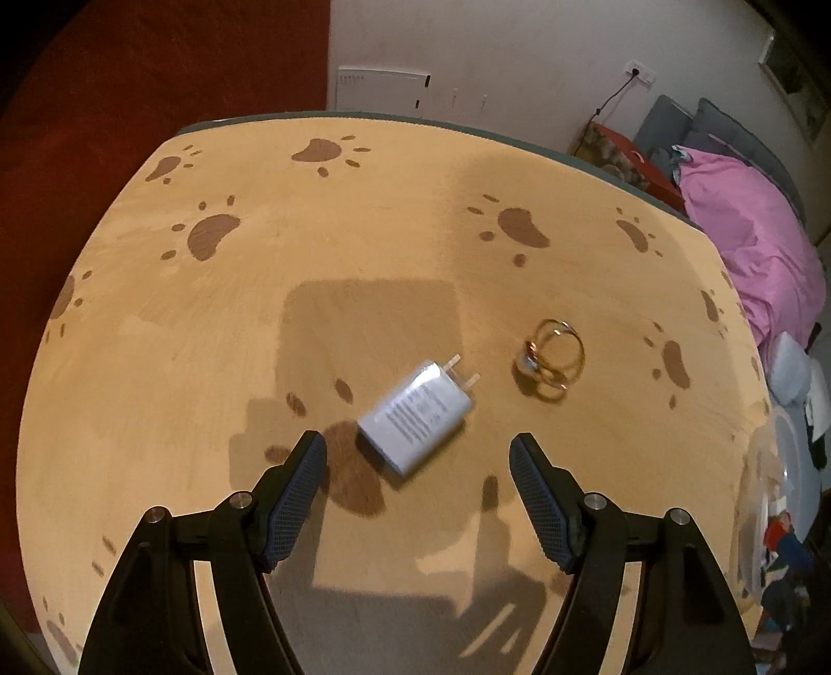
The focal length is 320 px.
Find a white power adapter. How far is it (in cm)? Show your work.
Pixel: (428, 404)
Edges: (378, 451), (456, 381)
Size in the image = sqrt((456 - 378)^2 + (451 - 381)^2) = 105 px
Actual size: about 4.4 cm
Depth = focal length * actual size / size in the image = 320 * 4.4 / 105 = 13.4 cm
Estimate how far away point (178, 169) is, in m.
0.200
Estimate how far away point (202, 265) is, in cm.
16.3
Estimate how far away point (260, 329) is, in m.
0.154
